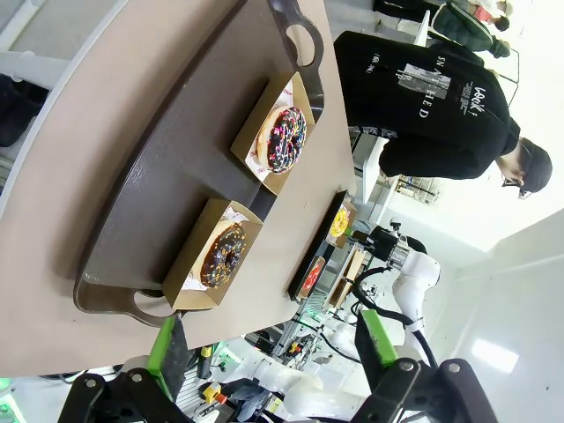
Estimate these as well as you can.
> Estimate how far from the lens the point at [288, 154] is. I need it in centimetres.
43.7 centimetres
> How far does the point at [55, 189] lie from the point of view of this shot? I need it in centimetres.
19.5 centimetres
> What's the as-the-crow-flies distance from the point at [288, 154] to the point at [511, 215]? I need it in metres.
4.987 metres
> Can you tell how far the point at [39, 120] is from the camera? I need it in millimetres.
164 millimetres
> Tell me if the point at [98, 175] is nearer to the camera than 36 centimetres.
yes
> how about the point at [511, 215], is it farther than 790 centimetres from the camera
no
